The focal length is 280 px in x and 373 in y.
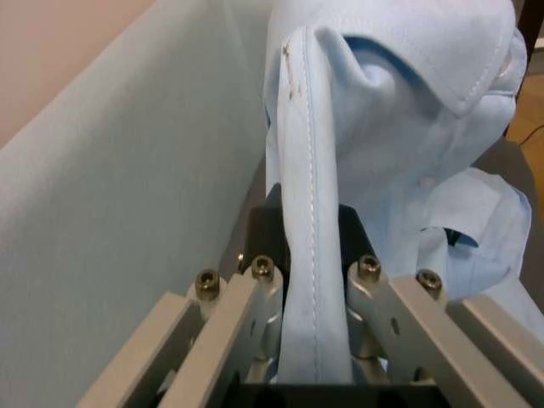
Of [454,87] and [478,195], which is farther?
[478,195]

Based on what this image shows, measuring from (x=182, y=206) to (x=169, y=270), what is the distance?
96mm

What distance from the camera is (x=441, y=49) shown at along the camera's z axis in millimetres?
111

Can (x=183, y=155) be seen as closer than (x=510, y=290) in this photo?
No

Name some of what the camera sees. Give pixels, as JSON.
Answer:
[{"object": "fabric strip", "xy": [314, 254]}]

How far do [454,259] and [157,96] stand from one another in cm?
53.6

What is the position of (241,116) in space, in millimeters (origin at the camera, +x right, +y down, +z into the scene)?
(-74, -177, 727)

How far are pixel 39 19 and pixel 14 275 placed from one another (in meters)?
0.321

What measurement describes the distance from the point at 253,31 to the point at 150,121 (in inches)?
12.90

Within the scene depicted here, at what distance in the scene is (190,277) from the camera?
0.566 m

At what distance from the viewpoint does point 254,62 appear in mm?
709

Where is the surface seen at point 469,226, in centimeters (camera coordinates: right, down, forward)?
(29.8, 2.3, 40.6)

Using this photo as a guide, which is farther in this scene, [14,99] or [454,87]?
[14,99]

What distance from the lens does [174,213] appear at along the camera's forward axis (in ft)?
1.734

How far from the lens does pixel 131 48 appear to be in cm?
48.9

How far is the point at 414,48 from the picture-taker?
111 millimetres

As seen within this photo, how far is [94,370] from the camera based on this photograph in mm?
395

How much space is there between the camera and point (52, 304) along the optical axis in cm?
35.2
